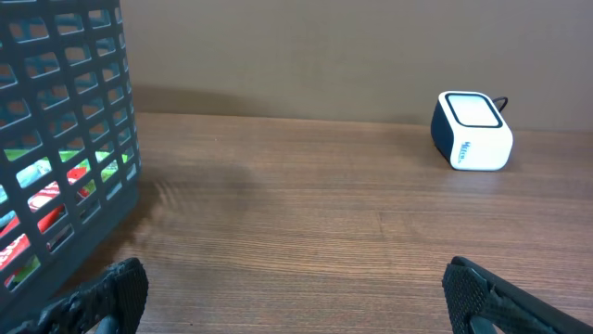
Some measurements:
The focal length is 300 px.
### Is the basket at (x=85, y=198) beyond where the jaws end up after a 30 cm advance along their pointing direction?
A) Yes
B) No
B) No

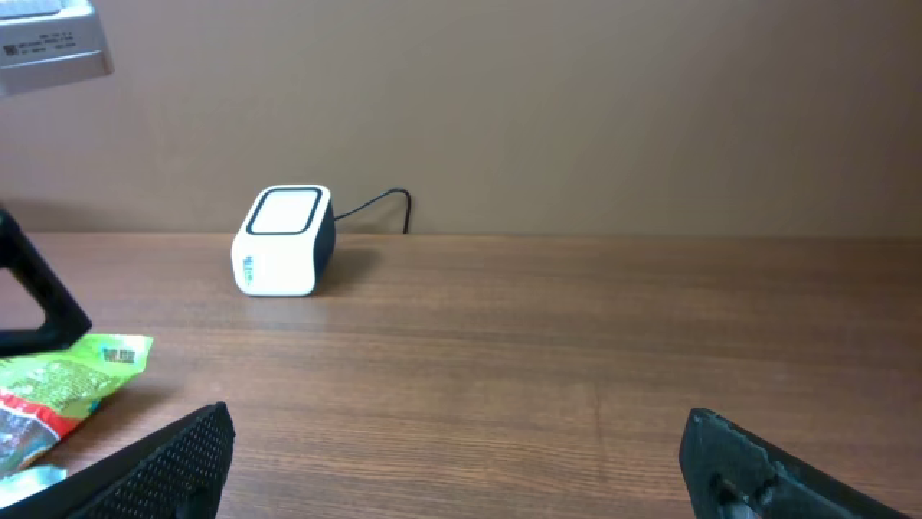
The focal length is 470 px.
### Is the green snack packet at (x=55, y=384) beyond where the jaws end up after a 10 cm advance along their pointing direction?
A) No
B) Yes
B) Yes

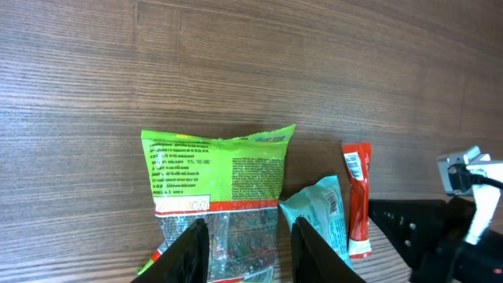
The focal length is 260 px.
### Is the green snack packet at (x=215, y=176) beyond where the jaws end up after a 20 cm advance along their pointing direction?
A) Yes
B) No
B) No

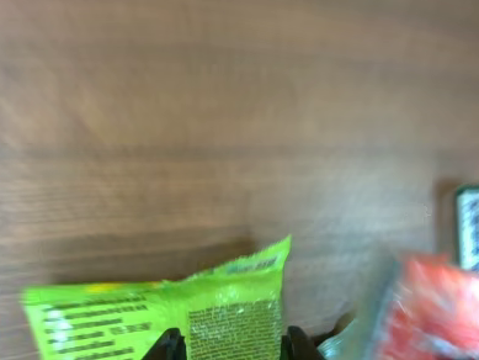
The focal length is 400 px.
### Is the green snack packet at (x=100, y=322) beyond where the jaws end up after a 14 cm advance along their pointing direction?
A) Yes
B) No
B) No

